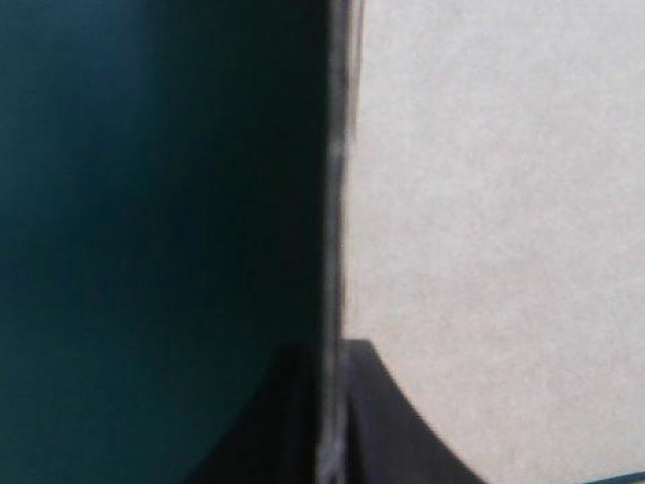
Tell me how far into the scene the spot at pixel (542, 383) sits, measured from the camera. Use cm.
Depth: 18.9 centimeters.

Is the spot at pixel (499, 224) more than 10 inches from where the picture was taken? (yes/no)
no

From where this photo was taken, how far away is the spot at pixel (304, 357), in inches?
Close to 4.3 inches.

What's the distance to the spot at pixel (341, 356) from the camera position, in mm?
Close to 111 millimeters.

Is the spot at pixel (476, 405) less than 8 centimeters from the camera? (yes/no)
no

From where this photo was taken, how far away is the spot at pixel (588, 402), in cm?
Roughly 19.7 centimeters from the viewpoint.

